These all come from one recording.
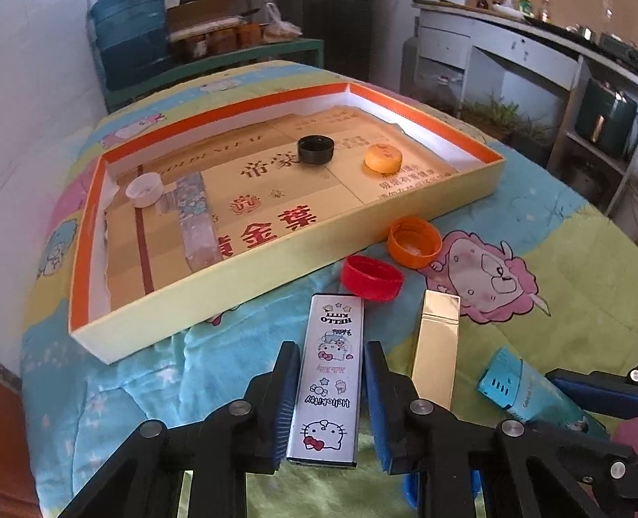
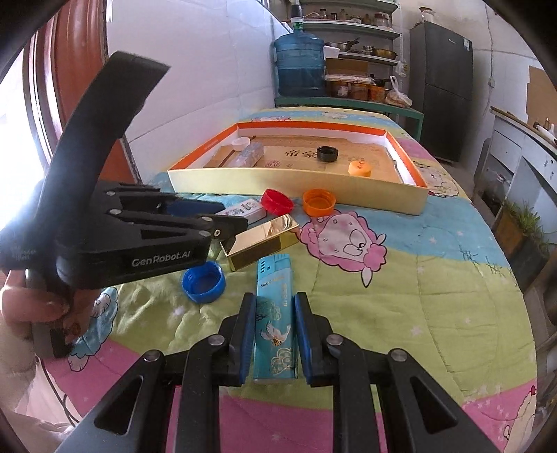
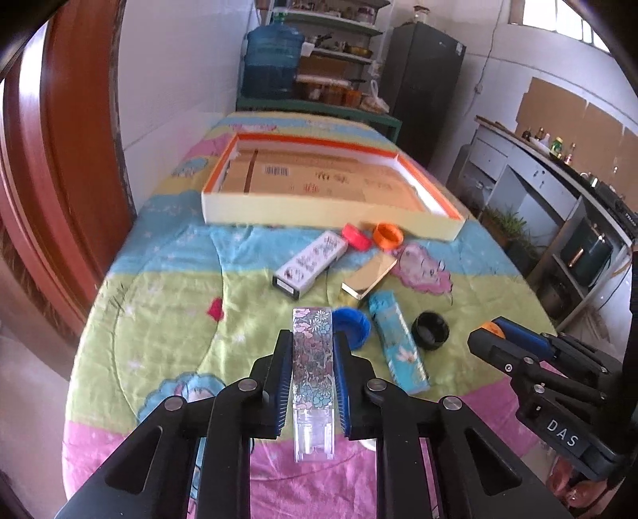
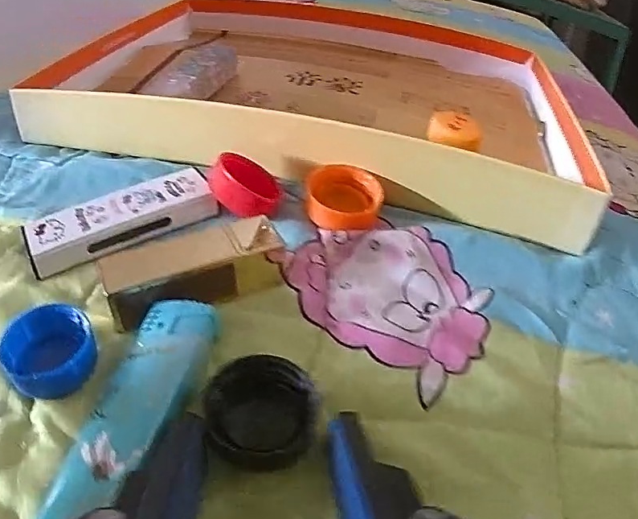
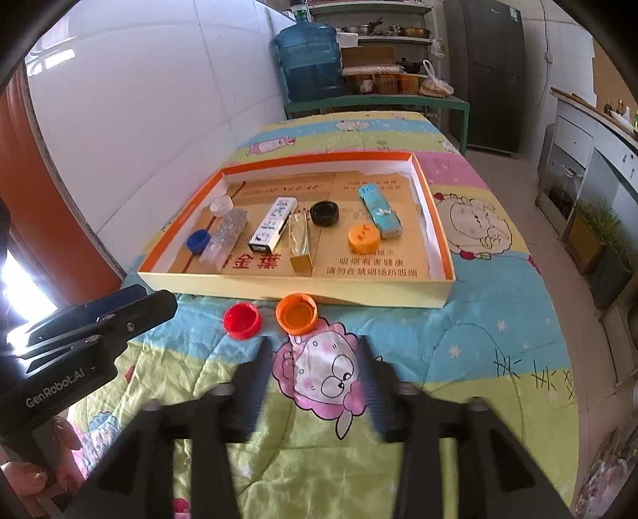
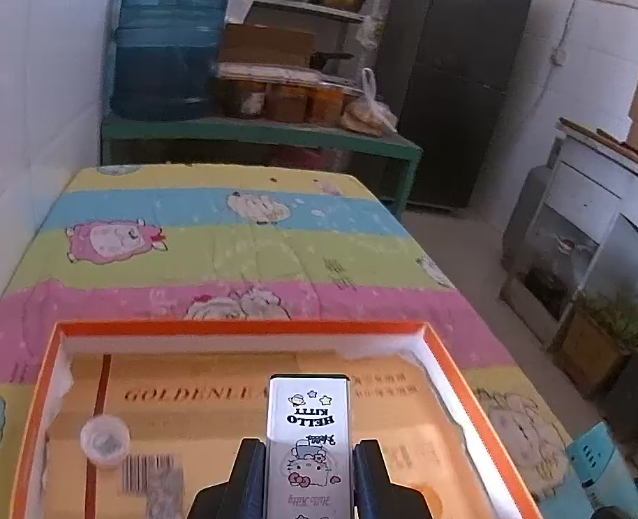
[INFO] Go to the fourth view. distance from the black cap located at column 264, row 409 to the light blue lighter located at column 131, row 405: 3.5 cm
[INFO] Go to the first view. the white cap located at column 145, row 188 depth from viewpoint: 20.2 cm
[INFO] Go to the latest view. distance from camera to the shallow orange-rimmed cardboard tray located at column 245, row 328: 31.8 cm
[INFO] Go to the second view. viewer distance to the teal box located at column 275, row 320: 11.1 cm
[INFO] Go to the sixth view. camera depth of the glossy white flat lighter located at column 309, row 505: 9.9 cm
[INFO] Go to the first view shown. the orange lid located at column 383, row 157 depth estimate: 22.3 cm
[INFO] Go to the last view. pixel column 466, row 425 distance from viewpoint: 29.0 cm
